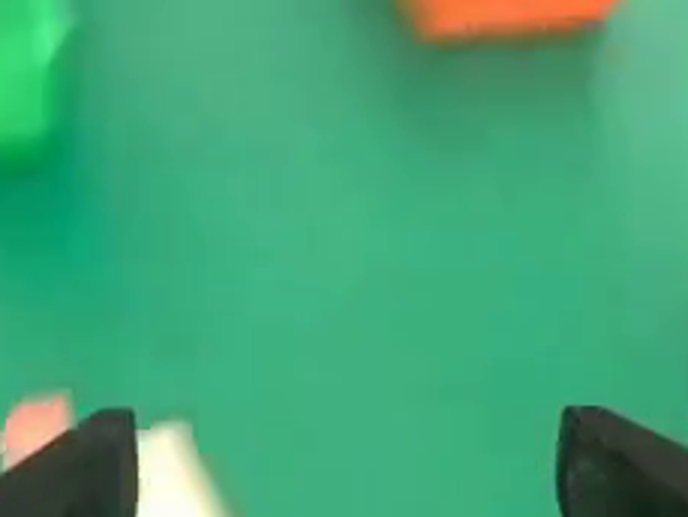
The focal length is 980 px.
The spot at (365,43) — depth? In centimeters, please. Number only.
44
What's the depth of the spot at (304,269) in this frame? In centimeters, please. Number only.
35
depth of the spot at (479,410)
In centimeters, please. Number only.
31
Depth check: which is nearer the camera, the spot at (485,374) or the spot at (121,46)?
spot at (485,374)
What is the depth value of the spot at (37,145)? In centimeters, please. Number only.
37
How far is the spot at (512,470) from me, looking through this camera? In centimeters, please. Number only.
30
